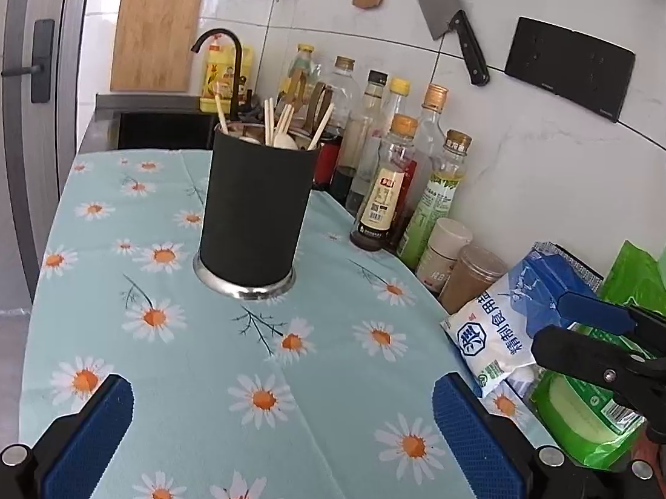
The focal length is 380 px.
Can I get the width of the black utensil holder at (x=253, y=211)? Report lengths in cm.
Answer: 10.1 centimetres
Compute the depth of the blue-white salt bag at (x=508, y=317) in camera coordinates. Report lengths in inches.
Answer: 13.9 inches
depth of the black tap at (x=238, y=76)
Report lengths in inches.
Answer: 38.7 inches
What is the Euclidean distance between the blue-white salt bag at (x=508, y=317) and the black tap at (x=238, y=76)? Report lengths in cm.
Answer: 96.8 centimetres
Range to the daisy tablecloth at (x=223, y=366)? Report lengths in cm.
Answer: 31.4 centimetres
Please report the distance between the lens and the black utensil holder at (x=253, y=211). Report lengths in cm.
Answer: 34.9 centimetres
